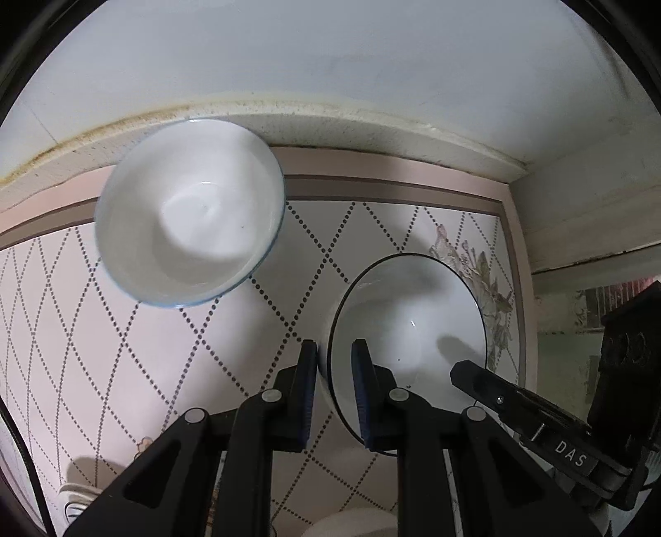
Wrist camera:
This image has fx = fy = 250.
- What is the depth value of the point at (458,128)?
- 0.220 m
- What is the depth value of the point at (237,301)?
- 0.182 m
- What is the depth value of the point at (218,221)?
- 0.184 m
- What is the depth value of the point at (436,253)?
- 0.243 m
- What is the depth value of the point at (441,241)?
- 0.248 m
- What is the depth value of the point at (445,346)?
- 0.173 m
